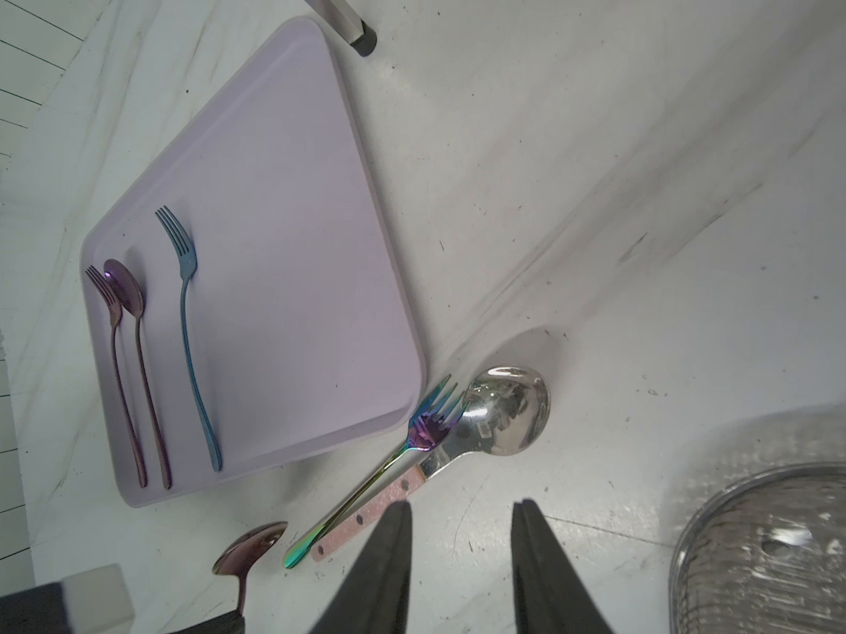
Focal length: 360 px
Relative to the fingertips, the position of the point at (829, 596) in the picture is lower.
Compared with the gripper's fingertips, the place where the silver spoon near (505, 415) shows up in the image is higher.
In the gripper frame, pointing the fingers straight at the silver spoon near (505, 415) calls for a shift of 1.9 centimeters to the right and 2.9 centimeters down.
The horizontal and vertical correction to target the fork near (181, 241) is 25.4 centimeters to the left and 0.4 centimeters up.
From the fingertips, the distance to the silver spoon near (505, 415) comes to 8.0 centimeters.
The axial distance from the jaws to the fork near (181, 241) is 24.5 centimeters.
